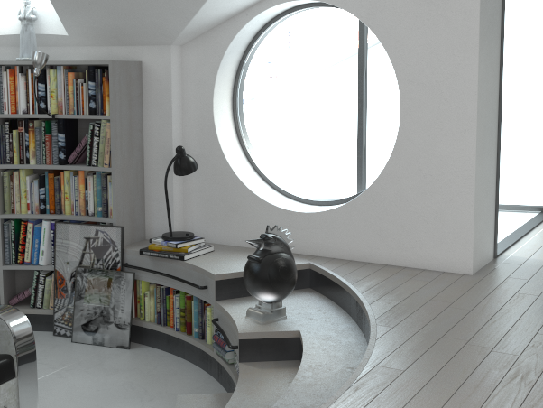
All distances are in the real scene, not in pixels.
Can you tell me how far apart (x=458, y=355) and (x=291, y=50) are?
111 ft

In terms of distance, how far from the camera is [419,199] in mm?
5181

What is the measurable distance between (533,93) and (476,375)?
26.5 meters

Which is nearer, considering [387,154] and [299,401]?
[299,401]

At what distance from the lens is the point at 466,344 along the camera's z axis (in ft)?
12.4

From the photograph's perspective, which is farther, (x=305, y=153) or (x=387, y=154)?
(x=387, y=154)

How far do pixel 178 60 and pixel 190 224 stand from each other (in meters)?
1.24

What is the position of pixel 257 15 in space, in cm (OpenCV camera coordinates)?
(-10, -133, 560)

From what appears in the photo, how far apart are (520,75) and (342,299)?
82.6ft

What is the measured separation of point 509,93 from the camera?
92.7ft

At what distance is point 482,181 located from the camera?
5122mm

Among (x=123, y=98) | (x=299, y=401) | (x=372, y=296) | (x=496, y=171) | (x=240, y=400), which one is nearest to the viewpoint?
(x=299, y=401)

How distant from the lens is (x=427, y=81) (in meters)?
5.03

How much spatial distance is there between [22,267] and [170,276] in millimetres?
1364

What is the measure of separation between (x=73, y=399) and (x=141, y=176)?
1.82 meters

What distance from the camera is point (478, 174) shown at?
5035 mm

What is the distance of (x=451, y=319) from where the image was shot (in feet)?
13.7

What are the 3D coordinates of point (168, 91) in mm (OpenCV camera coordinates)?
(-764, -833, 5913)

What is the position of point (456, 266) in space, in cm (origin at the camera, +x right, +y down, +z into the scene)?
(119, 40, 512)

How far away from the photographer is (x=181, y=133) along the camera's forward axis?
604 cm

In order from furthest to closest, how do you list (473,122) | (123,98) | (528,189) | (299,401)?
(528,189) → (123,98) → (473,122) → (299,401)

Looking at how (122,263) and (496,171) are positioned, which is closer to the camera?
(496,171)

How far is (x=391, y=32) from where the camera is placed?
511 centimetres
